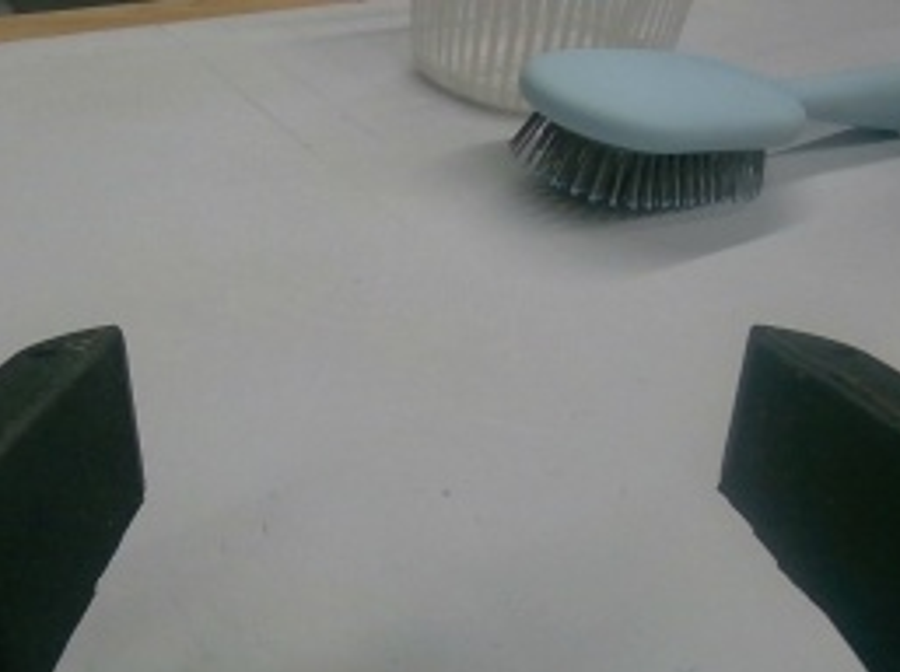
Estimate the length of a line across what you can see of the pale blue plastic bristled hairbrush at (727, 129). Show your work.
Real size ≈ 4.8 cm
Edges: (725, 201), (730, 68)
Apparent size = √((730 − 725)² + (201 − 68)²) = 133 px
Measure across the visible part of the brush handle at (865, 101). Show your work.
Real size ≈ 2.4 cm
Edges: (861, 71), (870, 127)
Apparent size = √((870 − 861)² + (127 − 71)²) = 57 px
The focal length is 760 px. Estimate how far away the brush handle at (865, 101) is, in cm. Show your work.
Distance from the camera = focal length × real size ÷ apparent size = 760 × 2.4 ÷ 57 = 32.0 cm
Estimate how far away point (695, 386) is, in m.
0.21
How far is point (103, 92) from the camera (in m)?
0.32
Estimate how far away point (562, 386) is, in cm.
20.8
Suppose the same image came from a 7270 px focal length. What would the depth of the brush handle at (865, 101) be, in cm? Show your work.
Distance from the camera = focal length × real size ÷ apparent size = 7270 × 2.4 ÷ 57 = 306.1 cm
